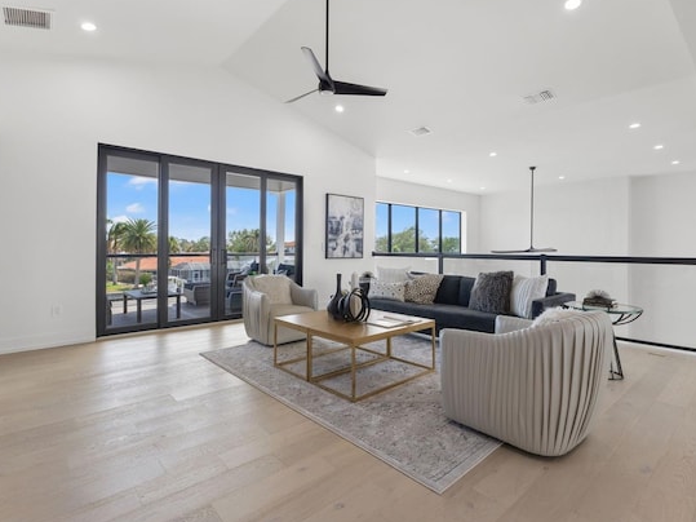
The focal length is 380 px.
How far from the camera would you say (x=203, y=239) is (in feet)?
18.0

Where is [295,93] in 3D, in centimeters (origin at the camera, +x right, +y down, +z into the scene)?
(-82, -257, 583)

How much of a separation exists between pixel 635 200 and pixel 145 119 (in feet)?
34.4

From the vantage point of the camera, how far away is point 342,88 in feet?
11.6

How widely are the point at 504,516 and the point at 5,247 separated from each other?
5.02m

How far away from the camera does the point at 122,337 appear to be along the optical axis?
463 centimetres

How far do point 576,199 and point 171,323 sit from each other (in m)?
9.85

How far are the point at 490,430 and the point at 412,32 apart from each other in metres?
3.92

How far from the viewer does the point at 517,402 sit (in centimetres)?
211

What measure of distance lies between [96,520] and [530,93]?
5682 millimetres

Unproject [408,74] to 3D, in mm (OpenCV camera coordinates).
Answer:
(770, -2383, 4862)

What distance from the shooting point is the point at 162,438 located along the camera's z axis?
7.43ft

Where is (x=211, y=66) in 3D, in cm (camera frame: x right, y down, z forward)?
(-194, -275, 534)

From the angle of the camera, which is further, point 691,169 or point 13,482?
point 691,169

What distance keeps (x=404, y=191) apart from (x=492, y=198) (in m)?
3.60

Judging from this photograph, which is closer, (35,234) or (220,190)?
(35,234)

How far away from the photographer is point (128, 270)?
4876mm

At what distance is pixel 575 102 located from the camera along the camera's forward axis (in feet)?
16.5

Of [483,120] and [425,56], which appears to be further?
[483,120]

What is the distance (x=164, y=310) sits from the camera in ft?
16.8

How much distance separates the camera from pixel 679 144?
6.57 meters

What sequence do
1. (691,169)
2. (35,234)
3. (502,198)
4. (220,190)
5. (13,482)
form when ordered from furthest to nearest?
(502,198)
(691,169)
(220,190)
(35,234)
(13,482)

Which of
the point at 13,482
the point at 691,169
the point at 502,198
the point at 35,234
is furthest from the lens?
the point at 502,198
